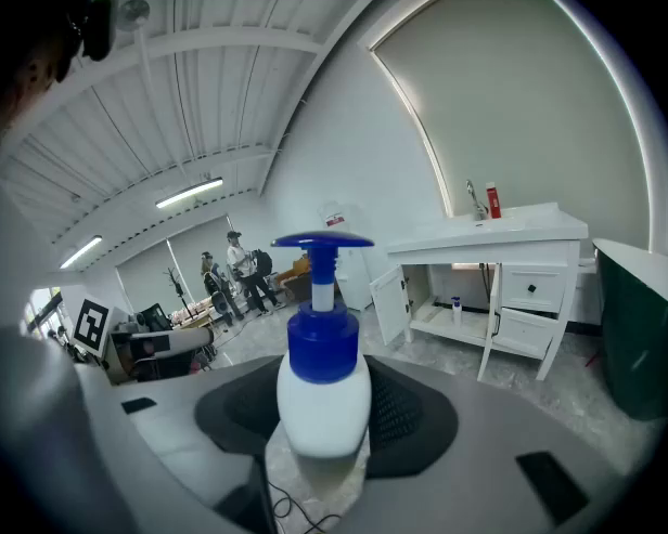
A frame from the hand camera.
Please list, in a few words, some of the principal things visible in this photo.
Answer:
Pump bottle, sink cabinet, faucet, people, ceiling lights
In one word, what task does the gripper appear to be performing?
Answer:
Grasping
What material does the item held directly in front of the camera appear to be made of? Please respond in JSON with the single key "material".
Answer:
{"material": "plastic"}
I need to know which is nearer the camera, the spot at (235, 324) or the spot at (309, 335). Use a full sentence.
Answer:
Weighing the spot at (235, 324) against the spot at (309, 335) for camera distance, the nearer is the spot at (309, 335).
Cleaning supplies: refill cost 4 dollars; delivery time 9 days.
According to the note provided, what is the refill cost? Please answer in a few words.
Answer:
4 dollars
